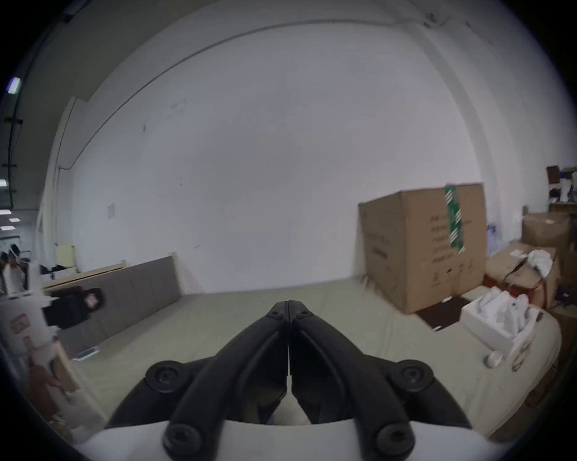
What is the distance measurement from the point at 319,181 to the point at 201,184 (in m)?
0.913

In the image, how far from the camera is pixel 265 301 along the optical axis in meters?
1.004

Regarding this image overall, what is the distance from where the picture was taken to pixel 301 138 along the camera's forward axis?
1160 millimetres

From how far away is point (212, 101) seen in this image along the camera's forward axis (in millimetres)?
1216

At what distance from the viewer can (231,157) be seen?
1228mm

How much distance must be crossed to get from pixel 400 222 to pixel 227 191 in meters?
1.132

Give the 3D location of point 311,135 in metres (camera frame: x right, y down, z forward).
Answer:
(0.170, -0.691, 1.149)

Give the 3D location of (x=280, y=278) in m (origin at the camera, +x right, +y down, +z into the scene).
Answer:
(-0.059, 0.343, 1.232)

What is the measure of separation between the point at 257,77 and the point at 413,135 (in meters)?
1.410

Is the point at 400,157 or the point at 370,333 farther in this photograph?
the point at 400,157

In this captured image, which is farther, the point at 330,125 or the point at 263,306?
the point at 330,125

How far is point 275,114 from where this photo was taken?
1.169 meters

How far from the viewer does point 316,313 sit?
770 mm

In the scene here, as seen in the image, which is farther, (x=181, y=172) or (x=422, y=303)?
(x=181, y=172)

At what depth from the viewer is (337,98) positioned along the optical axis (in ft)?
3.581

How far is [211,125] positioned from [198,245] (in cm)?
101.9

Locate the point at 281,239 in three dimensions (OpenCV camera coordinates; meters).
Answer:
(-0.051, 0.065, 1.221)

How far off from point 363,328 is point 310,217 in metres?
0.793

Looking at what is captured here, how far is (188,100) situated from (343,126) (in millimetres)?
1496

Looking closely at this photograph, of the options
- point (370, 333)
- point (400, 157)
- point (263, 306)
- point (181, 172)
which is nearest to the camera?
point (370, 333)

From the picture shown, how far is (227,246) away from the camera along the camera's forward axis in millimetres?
1268

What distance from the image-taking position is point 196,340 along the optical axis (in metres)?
0.614

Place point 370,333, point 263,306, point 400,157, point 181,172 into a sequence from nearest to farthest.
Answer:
1. point 370,333
2. point 263,306
3. point 400,157
4. point 181,172
